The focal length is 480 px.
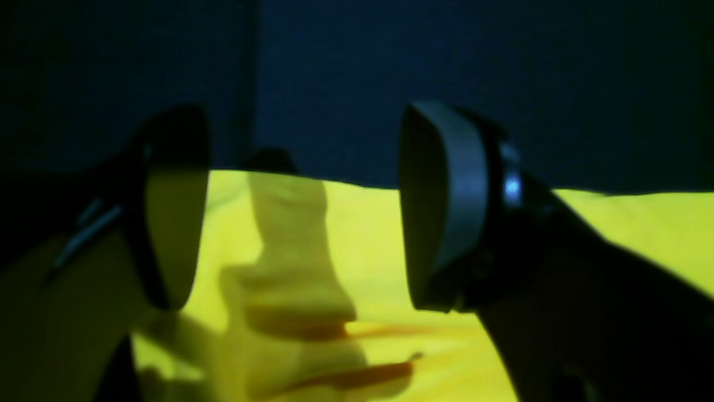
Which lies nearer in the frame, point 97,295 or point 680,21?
point 97,295

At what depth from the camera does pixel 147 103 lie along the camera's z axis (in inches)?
7.17

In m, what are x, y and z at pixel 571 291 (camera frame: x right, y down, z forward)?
(0.029, 0.012, 0.068)

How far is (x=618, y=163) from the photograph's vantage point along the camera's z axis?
219 mm

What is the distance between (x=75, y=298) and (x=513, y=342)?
0.069 metres

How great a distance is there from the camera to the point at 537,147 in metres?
0.213

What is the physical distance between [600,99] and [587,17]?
0.045 meters

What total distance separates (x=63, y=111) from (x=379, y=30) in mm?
136

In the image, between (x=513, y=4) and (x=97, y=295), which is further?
(x=513, y=4)

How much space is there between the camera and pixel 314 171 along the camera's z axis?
18.8 cm

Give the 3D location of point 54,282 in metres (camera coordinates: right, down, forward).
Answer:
(-0.041, 0.011, 0.063)

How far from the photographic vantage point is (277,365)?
166 millimetres

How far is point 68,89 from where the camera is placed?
17.7 centimetres

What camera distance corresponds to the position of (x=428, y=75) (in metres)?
0.211

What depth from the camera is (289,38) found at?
0.201m

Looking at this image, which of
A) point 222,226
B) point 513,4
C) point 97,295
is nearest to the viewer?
point 97,295

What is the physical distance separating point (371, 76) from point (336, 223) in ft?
0.221
